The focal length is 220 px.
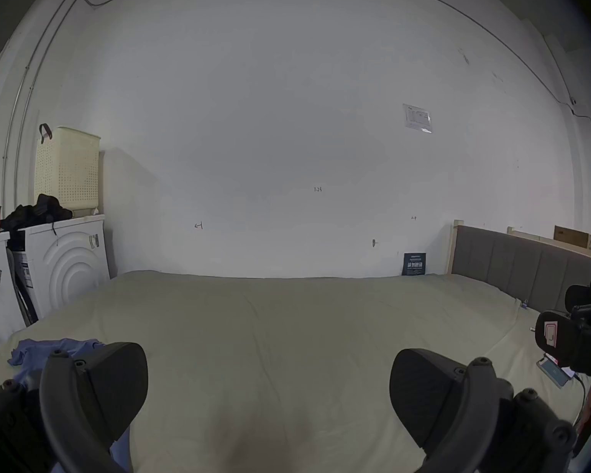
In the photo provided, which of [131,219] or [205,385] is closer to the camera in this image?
[205,385]

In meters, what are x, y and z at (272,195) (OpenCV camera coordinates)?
(-0.116, -0.213, 1.112)

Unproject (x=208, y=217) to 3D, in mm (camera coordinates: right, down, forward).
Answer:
(-461, -107, 1095)

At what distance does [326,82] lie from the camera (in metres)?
1.050

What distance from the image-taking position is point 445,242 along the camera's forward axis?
4.045 ft

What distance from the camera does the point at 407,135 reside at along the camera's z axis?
1.131 m

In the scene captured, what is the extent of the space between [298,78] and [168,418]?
1.477 metres

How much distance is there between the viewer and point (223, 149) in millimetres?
1057

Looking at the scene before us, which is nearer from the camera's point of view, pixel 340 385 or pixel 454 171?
pixel 340 385

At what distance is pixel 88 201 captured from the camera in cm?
84.4

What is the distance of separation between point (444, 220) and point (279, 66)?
1.370 m

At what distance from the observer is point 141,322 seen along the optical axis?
54.1cm

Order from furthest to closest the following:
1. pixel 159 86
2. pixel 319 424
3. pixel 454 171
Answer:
pixel 454 171
pixel 159 86
pixel 319 424

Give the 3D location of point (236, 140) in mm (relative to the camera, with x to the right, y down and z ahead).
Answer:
(-301, -515, 1057)

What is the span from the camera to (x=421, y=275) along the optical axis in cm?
116.5

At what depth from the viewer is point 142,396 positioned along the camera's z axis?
5.8cm

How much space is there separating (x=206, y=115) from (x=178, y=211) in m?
0.561

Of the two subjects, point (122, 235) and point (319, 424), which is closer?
point (319, 424)

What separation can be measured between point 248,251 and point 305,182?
1.554 feet

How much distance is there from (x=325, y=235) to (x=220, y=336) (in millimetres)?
779

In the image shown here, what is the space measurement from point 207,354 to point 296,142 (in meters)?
1.040

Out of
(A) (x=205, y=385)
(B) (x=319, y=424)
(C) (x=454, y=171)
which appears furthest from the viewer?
(C) (x=454, y=171)

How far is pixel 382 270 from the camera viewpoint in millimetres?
1219
